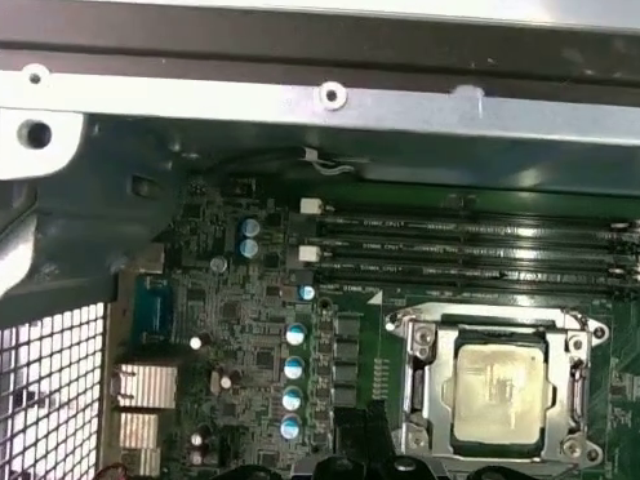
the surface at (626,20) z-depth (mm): 258
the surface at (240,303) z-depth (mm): 234
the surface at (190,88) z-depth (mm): 85
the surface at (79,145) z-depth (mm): 88
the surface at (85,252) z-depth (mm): 137
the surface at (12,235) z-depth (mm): 101
